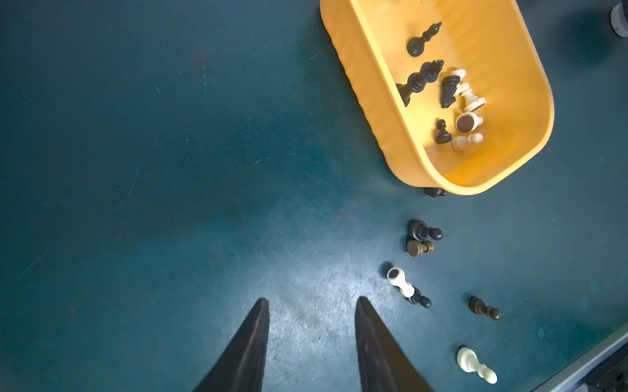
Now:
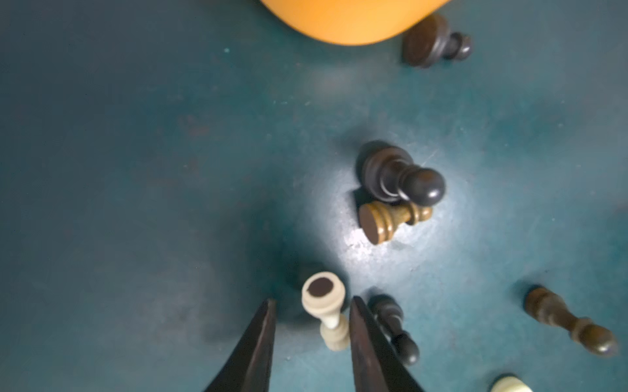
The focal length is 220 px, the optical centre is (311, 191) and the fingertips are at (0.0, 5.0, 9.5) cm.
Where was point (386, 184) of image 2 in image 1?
[420, 233]
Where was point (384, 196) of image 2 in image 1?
[419, 238]
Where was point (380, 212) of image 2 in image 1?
[418, 244]
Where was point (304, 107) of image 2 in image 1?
[392, 200]
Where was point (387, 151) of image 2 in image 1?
[420, 222]
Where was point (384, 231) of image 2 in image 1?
[419, 251]
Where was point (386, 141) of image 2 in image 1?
[419, 219]
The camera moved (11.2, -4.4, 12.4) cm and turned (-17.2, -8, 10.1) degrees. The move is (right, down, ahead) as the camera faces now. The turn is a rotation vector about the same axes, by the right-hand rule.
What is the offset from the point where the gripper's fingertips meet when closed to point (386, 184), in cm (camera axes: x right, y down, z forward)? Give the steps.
In image 1: (420, 233)
Lens distortion: small
Corrected for the turn = (420, 233) rotated by (17.2, 8, -10.1) degrees = (462, 143)
Shift in x = 462 - 386 = 76 px
Pixels from centre = 462 - 311 = 151 px
Depth = (focal length * move right - pixels from centre * move ahead) / shift = (220 * 11.2 - 151 * 12.4) / 76 = (2464 - 1872.4) / 76 = 591.6 / 76 = 7.8 cm
Right of the camera = (x - centre x) * depth / focal length = (386 - 311) * 7.8 / 220 = 2.7 cm
Down from the camera = (y - centre y) * depth / focal length = (184 - 191) * 7.8 / 220 = -0.2 cm
From the fingertips = (right, down, depth) - fingertips = (2.7, -0.2, 7.8) - (0.0, 5.0, 9.5) = (2.7, -5.2, -1.7) cm
Would the fingertips close on that exact spot? no
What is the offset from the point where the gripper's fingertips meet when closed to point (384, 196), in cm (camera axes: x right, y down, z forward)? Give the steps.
In image 1: (419, 238)
Lens distortion: small
Corrected for the turn = (419, 238) rotated by (17.2, 8, -10.1) degrees = (461, 149)
Shift in x = 461 - 384 = 77 px
Pixels from centre = 461 - 311 = 150 px
Depth = (focal length * move right - pixels from centre * move ahead) / shift = (220 * 11.2 - 150 * 12.4) / 77 = (2464 - 1860) / 77 = 604 / 77 = 7.8 cm
Right of the camera = (x - centre x) * depth / focal length = (384 - 311) * 7.8 / 220 = 2.6 cm
Down from the camera = (y - centre y) * depth / focal length = (196 - 191) * 7.8 / 220 = 0.2 cm
From the fingertips = (right, down, depth) - fingertips = (2.6, 0.2, 7.8) - (0.0, 5.0, 9.5) = (2.6, -4.8, -1.7) cm
Would the fingertips close on that exact spot? no
